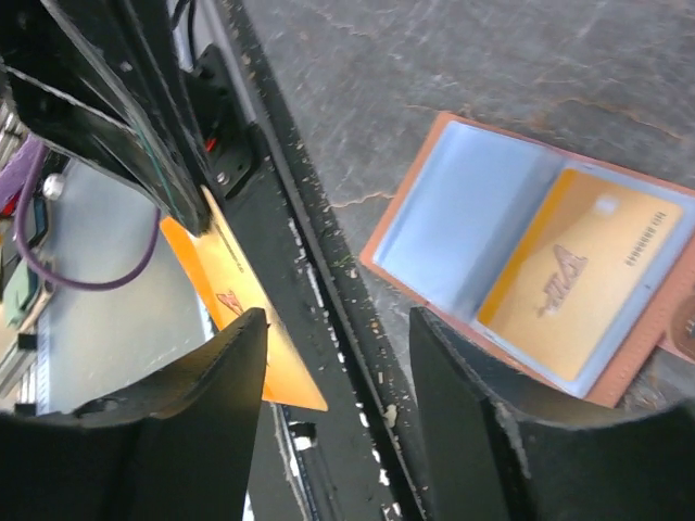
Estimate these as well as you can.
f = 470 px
Which horizontal side of the card holder near <459, 206> does the robot's hand occupy in the photo?
(A) left
(B) right
A

Which horizontal direction in the frame leads the card holder near <459, 206> to the gold card near <568, 271>?
(A) right
(B) left
A

Would the fingertips undershoot the level of the gold card near <568, 271> were the gripper moved 10 cm forward along its axis?
(A) Yes
(B) No
B

